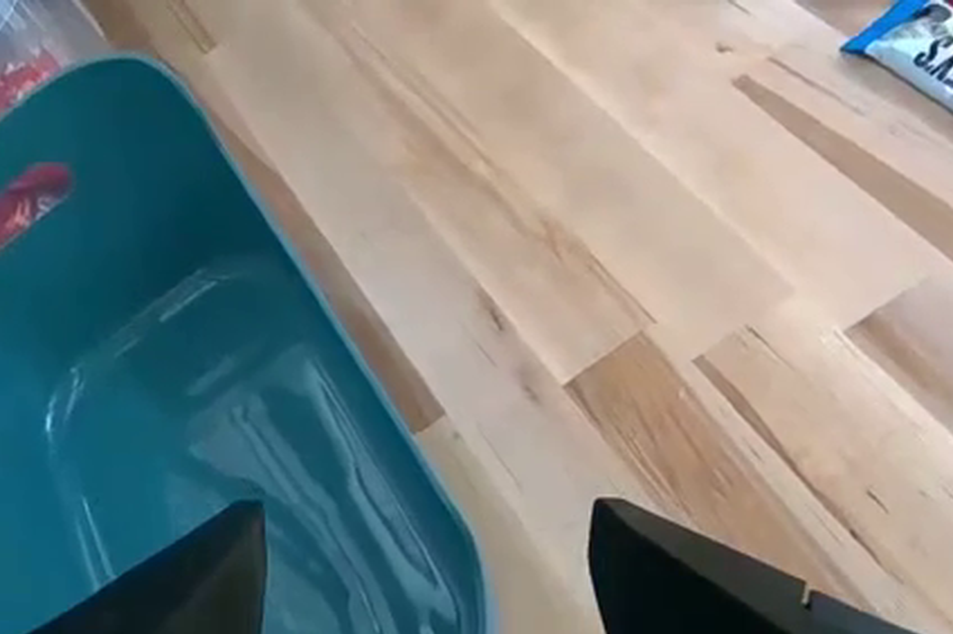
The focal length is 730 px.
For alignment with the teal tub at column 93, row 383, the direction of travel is left.
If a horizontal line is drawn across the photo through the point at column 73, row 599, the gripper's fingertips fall above it.
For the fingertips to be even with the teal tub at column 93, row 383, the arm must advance 25.5 centimeters.
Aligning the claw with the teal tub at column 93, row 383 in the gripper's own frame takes 15.1 centimeters to the left and 6.4 centimeters down.
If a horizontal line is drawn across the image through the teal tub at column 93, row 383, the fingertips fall below it.
